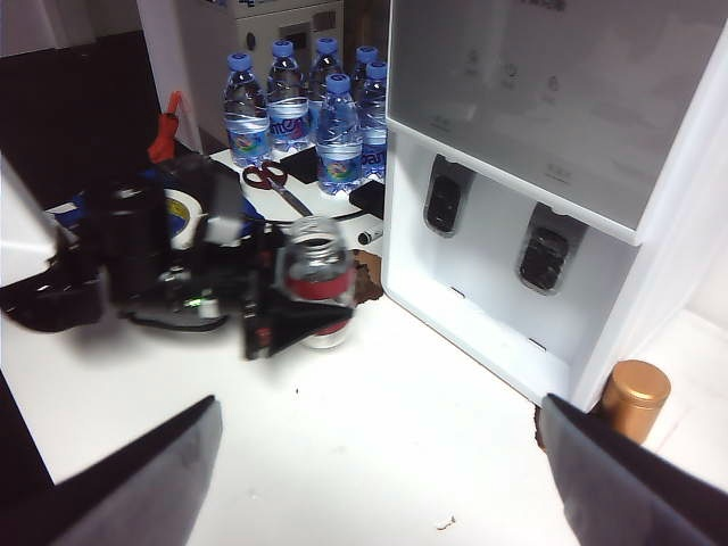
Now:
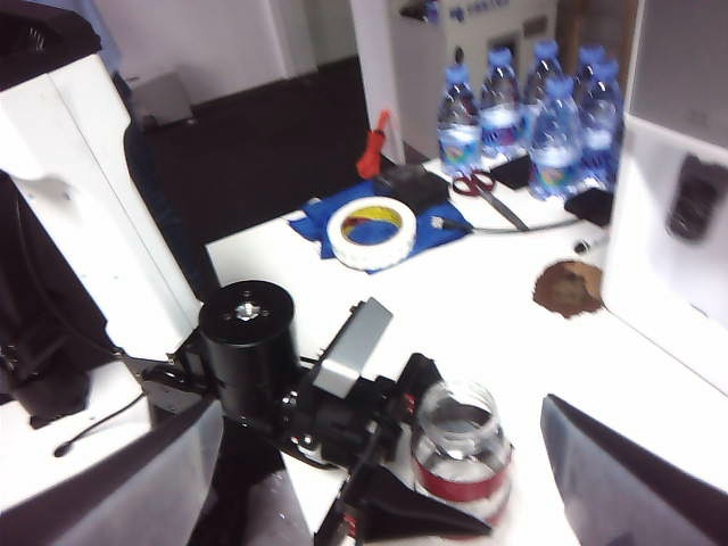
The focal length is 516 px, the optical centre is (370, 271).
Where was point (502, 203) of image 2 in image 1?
[293, 195]
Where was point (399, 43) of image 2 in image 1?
[187, 22]
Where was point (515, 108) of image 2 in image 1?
[302, 101]
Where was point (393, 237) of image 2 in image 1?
[179, 230]
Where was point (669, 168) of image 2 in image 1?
[424, 166]
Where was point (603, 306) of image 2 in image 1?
[383, 293]
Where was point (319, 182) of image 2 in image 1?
[102, 168]
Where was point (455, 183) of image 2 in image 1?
[247, 175]
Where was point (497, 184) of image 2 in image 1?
[288, 177]
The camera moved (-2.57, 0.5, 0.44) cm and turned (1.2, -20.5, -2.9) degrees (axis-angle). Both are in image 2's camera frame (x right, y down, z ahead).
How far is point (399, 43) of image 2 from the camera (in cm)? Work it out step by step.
In image 1: (187, 22)
Lens distortion: small
With the camera's turn undone = (187, 22) rotated by (-1.2, 20.5, 2.9) degrees = (391, 44)
Disparity in x = 391 - 399 = -8 px, too small to triangulate
Estimated depth: about 209.3 cm
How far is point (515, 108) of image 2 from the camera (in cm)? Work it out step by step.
In image 1: (302, 101)
Lens distortion: small
With the camera's turn undone = (302, 101) rotated by (-1.2, 20.5, 2.9) degrees = (498, 111)
Disparity in x = 498 - 515 = -17 px
Pixels from centre = 498 - 370 = 128 px
Depth = (focal length * move right - pixels from centre * move ahead) / disparity = (516 * (-2.57) - 128 * 0.44) / (-17) = (-1326.12 - 56.32) / (-17) = -1382.44 / (-17) = 81.3 cm
